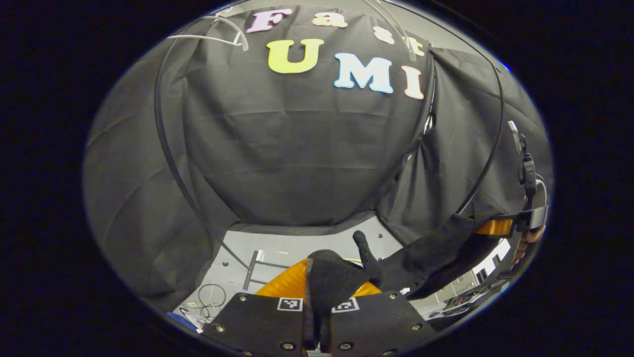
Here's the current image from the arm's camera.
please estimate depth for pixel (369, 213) Roughly 19.3 inches from the viewpoint.
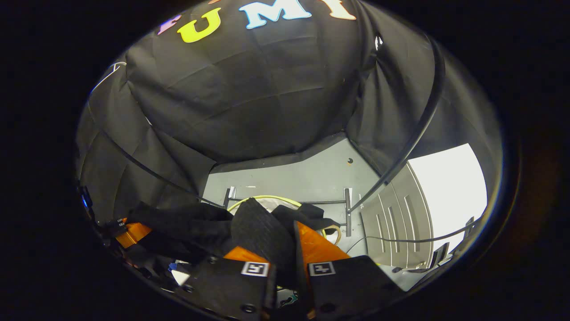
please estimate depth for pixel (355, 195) Roughly 29.7 inches from the viewpoint.
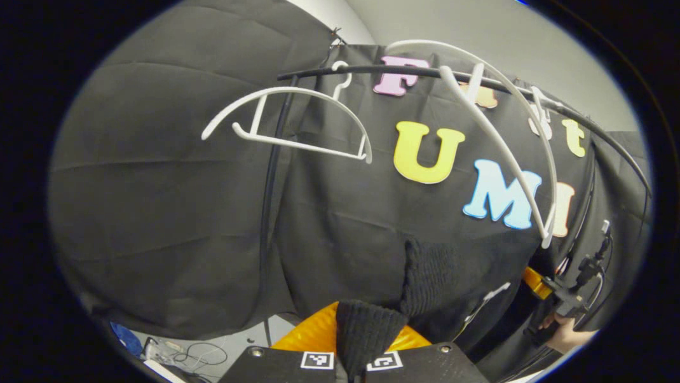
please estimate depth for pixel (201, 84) Roughly 20.6 inches from the viewpoint.
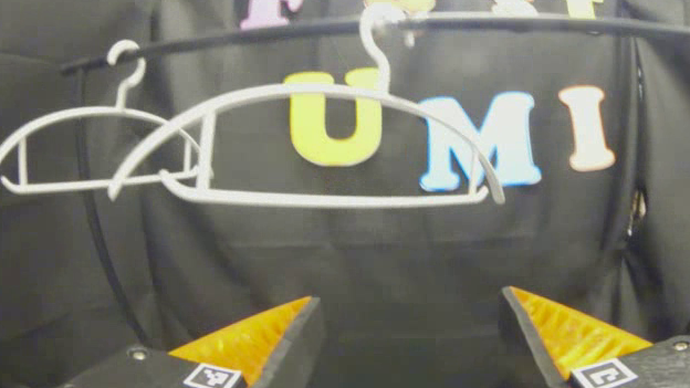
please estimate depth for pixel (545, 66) Roughly 10.6 inches from the viewpoint.
